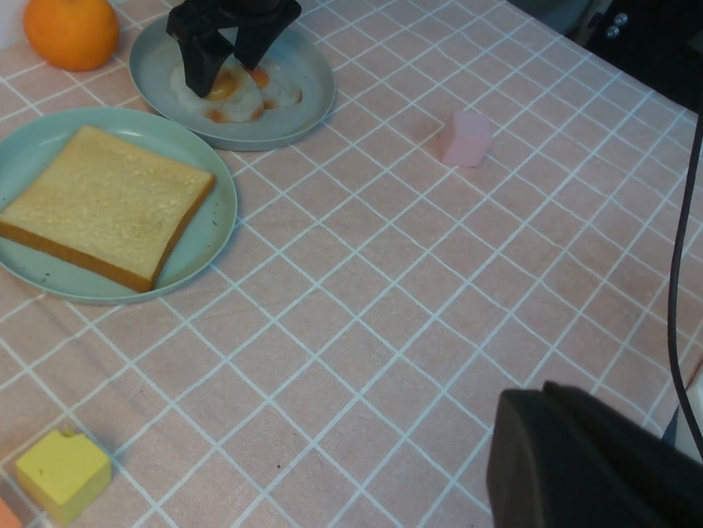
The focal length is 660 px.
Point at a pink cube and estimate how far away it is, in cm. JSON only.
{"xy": [466, 130], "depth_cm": 58.4}
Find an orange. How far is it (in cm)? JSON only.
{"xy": [69, 26], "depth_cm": 55.2}
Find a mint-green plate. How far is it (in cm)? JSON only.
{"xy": [24, 152], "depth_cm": 51.5}
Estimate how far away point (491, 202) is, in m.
0.586
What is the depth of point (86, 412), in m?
0.409
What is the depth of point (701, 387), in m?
0.493
